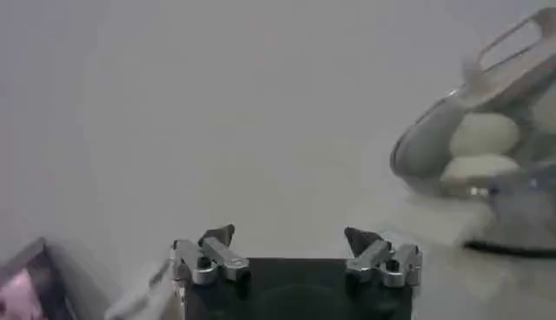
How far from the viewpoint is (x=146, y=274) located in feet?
1.948

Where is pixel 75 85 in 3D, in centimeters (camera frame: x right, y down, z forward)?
(-43.9, -16.3, 62.1)

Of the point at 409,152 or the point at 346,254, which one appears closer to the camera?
the point at 409,152

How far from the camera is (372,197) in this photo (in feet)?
2.075

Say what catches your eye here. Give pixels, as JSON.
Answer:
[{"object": "steamer", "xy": [486, 148]}]

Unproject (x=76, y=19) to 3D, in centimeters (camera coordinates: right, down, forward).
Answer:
(-41.5, -29.2, 59.0)

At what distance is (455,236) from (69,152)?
756mm

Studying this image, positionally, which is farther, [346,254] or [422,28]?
[346,254]

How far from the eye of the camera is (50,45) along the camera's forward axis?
0.603 meters

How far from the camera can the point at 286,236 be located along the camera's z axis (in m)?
0.661

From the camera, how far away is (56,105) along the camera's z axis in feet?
2.077

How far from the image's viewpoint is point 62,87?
0.623 metres

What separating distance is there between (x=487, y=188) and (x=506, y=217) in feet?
0.084

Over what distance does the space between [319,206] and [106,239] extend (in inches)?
20.23

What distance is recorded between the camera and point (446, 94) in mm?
580

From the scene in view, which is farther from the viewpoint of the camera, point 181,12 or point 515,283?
point 181,12

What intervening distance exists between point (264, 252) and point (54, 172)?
525 millimetres

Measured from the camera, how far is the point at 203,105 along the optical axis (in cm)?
61.6
